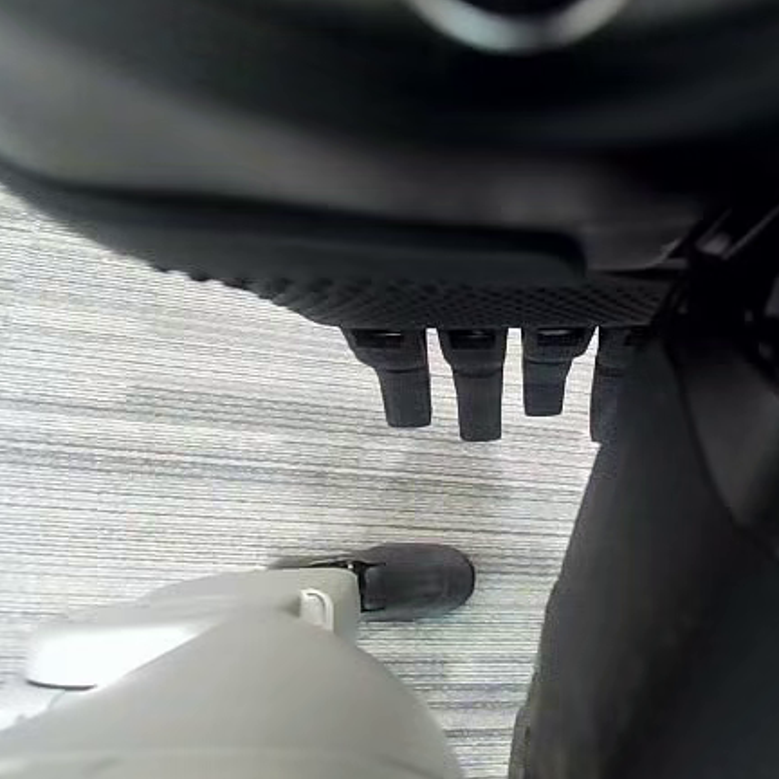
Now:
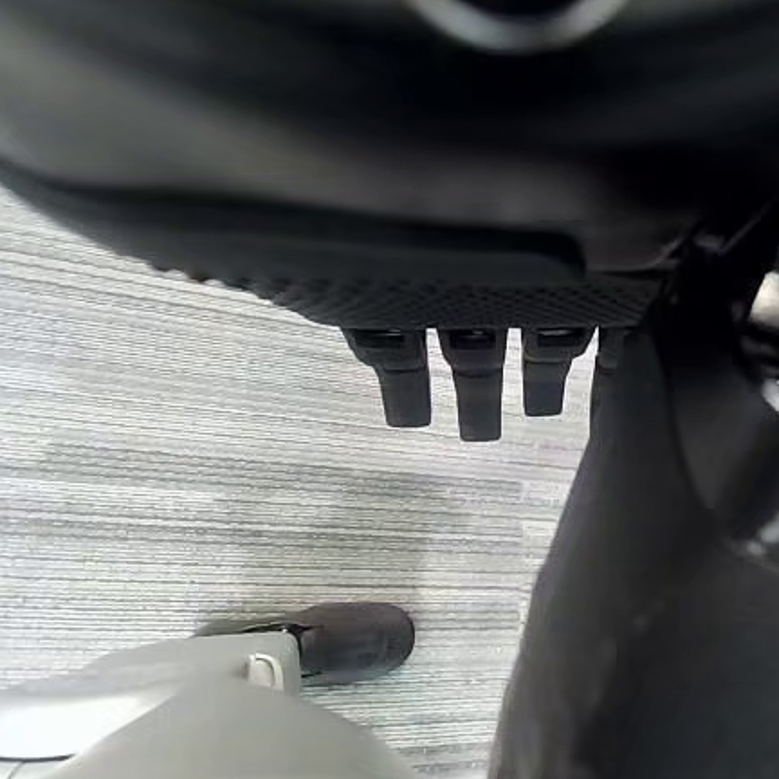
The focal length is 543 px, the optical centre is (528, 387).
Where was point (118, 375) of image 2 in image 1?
[189, 321]
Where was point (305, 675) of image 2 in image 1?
[369, 610]
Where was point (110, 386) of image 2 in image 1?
[183, 331]
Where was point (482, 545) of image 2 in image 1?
[540, 493]
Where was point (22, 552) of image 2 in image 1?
[107, 488]
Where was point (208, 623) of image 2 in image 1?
[279, 557]
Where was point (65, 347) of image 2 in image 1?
[140, 293]
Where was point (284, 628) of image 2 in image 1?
[349, 564]
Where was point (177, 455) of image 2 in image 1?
[245, 398]
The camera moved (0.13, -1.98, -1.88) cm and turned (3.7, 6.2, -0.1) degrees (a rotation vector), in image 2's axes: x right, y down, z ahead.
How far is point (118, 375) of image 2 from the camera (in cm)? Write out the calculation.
Match in image 1: (189, 321)
Lens distortion: small
Corrected for the turn = (189, 321) rotated by (-3.7, -6.2, 0.1) degrees = (104, 352)
Shift in y = 352 - 375 = -23 px
Pixels from centre = 352 - 387 = -35 px
Depth = (focal length * move down - pixels from centre * move ahead) / shift = (543 * (-1.98) - (-35) * (-1.88)) / (-23) = (-1075.14 - 65.8) / (-23) = -1140.94 / (-23) = 49.6 cm
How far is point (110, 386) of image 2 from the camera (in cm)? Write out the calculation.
Match in image 1: (183, 331)
Lens distortion: small
Corrected for the turn = (183, 331) rotated by (-3.7, -6.2, 0.1) degrees = (96, 363)
Shift in y = 363 - 386 = -23 px
Pixels from centre = 363 - 387 = -24 px
Depth = (focal length * move down - pixels from centre * move ahead) / shift = (543 * (-1.98) - (-24) * (-1.88)) / (-23) = (-1075.14 - 45.12) / (-23) = -1120.26 / (-23) = 48.7 cm
